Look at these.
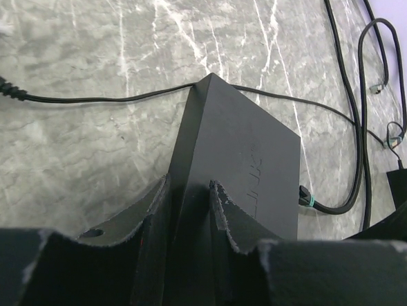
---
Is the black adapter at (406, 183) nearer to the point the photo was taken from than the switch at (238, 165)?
No
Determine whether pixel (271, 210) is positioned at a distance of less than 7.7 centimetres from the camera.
No
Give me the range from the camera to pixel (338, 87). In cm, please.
36.9 centimetres
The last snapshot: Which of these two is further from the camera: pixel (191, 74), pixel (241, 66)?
Pixel (241, 66)
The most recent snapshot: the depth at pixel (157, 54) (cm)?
18.5 centimetres
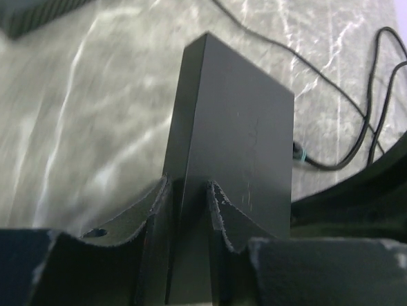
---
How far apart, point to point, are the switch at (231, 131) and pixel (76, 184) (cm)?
9.1 centimetres
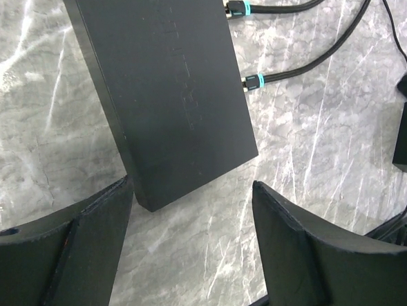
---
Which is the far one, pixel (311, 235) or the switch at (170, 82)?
The switch at (170, 82)
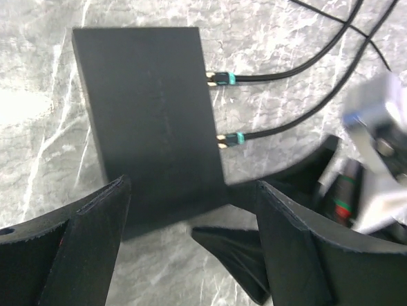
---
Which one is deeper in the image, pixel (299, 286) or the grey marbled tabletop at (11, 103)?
The grey marbled tabletop at (11, 103)
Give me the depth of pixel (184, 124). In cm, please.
22.6 centimetres
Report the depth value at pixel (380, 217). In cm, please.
14.9 centimetres
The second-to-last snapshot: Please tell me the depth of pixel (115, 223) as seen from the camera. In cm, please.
12.1 centimetres
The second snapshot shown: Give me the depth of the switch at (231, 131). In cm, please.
16.6 centimetres
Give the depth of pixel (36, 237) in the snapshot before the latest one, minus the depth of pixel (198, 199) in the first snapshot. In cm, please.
-7.6 centimetres
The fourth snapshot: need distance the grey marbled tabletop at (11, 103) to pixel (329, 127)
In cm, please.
33.7 centimetres
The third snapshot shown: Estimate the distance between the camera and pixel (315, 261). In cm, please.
6.6 centimetres
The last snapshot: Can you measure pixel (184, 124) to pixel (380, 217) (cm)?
15.0 centimetres
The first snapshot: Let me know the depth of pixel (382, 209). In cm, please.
35.9 centimetres
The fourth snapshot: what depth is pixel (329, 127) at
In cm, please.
34.7 centimetres
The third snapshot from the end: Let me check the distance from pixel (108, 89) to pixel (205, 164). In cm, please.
6.8 centimetres
